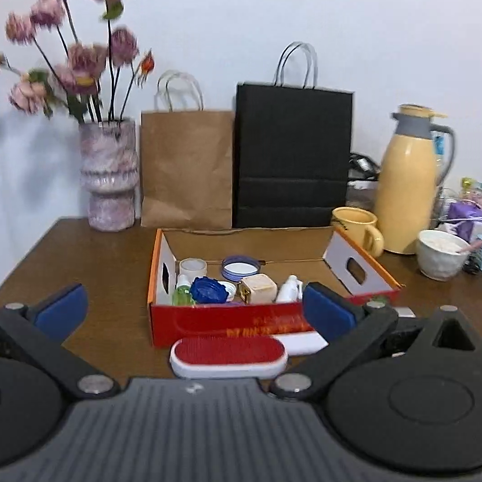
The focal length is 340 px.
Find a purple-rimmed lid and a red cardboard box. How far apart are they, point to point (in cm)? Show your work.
Purple-rimmed lid: pixel (236, 267), depth ≈ 56.9 cm
Red cardboard box: pixel (319, 255), depth ≈ 59.9 cm
Difference in the image plane ≈ 16.2 cm
Depth difference = 59.9 − 56.9 = 3.0 cm
Total distance = √(difference in the image plane² + depth difference²) = √(16.2² + 3.0²) = 16.5 cm
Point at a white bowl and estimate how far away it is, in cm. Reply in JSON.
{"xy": [437, 263], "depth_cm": 49.2}
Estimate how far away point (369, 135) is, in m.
0.79
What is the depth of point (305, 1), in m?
0.68
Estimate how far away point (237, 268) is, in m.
0.57
